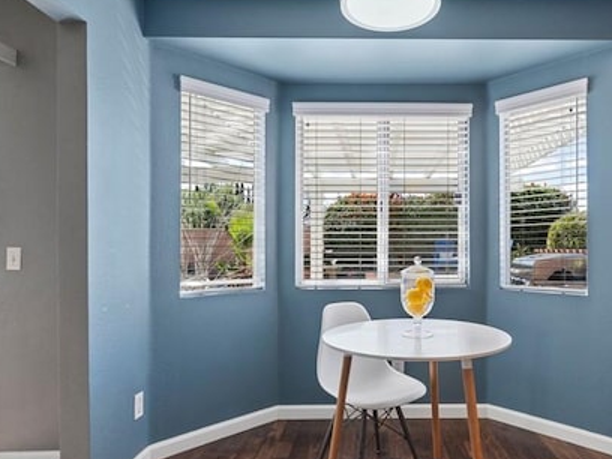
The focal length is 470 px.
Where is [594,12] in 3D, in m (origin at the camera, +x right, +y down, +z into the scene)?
(1.62, -1.22, 2.46)

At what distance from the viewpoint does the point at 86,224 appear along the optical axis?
7.30ft

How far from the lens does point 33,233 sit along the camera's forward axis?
2786 mm

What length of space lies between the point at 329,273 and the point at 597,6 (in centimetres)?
229

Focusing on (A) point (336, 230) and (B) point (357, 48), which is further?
(A) point (336, 230)

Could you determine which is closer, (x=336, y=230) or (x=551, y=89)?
(x=551, y=89)

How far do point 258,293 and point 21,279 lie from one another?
4.24 ft

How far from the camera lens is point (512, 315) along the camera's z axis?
2.95 meters

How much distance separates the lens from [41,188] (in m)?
2.79

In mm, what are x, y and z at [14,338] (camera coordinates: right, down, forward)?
(-1561, 600, 2783)

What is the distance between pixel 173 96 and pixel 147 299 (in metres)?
1.18

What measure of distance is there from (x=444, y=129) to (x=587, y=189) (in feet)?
3.39

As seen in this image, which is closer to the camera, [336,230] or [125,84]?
[125,84]

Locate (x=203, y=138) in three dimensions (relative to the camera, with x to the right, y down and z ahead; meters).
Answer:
(-0.61, -0.56, 3.04)

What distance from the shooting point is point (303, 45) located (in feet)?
9.00

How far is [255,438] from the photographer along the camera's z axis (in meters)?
2.92

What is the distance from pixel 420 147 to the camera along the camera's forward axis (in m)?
3.23

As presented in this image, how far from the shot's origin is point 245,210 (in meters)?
3.20

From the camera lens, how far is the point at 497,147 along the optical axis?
10.1 ft

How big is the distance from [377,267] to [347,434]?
1.11 metres

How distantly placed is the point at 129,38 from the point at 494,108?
2.24 meters
